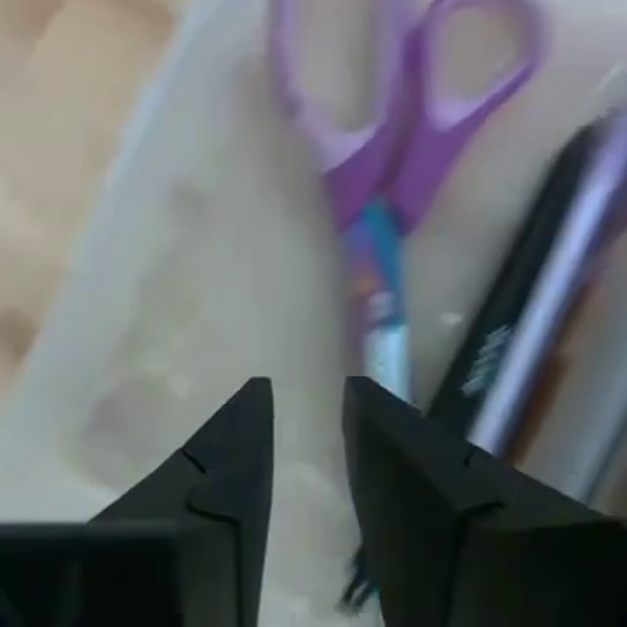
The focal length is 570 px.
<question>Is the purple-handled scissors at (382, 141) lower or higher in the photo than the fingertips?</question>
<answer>In the photo, the purple-handled scissors at (382, 141) appears higher than the fingertips.</answer>
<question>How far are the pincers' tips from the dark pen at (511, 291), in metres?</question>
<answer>0.076 metres, roughly.</answer>
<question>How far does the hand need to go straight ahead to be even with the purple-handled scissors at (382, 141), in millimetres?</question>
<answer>68 millimetres from the fingertips.</answer>
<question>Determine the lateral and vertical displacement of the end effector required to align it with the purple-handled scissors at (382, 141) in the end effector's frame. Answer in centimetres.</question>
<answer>You'd move 2.3 centimetres to the right and 4.5 centimetres up.</answer>
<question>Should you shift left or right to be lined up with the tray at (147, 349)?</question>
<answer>Left, as far as I can tell.</answer>
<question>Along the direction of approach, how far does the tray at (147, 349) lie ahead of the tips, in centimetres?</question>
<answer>6.6 centimetres ahead.</answer>
